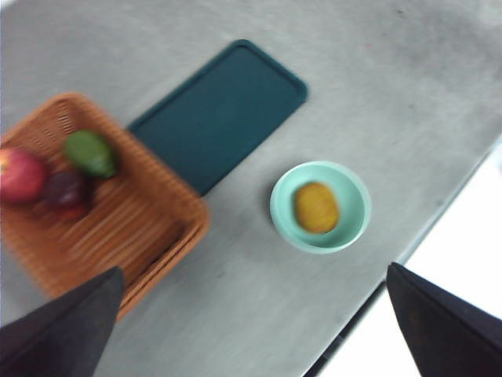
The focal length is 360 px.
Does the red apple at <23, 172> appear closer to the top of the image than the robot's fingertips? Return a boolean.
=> True
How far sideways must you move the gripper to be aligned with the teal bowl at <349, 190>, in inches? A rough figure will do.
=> 5 inches right
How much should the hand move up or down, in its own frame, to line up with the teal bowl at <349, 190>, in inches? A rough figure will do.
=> 4 inches down
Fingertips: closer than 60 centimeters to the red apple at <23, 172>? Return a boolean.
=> True
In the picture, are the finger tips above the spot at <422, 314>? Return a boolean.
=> True
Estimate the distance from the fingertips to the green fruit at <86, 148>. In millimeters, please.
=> 417 millimeters
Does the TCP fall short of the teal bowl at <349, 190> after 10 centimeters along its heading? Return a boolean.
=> True
